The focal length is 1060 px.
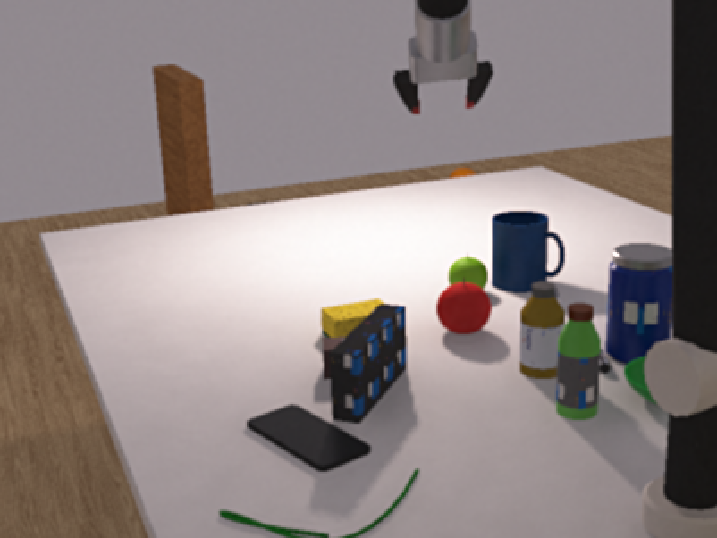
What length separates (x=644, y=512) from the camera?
1.056 meters

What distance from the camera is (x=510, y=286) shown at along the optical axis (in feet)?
5.659

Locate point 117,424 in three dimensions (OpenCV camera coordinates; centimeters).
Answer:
(-30.3, 19.5, 131.7)

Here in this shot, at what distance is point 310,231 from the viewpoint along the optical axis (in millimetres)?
2102

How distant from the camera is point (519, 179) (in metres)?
2.436

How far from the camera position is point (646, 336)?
1417 mm

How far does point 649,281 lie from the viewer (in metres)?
1.393

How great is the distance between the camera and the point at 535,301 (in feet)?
4.565

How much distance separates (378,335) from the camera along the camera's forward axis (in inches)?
52.47

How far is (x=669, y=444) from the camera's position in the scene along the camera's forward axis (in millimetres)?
1033
